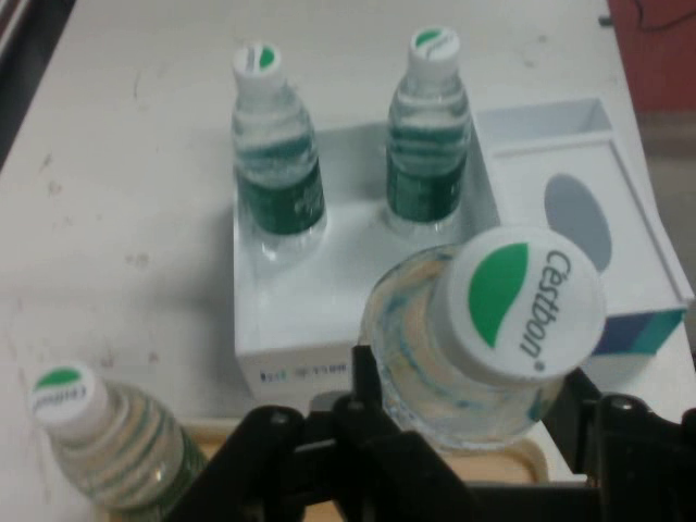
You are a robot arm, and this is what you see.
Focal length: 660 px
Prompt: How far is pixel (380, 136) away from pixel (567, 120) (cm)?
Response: 15.6

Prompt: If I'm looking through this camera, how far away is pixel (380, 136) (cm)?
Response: 53.7

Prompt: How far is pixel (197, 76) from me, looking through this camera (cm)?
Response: 68.5

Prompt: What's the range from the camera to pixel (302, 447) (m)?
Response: 0.128

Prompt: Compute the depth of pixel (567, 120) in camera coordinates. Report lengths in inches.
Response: 21.5

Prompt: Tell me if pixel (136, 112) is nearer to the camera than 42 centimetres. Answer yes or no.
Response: No

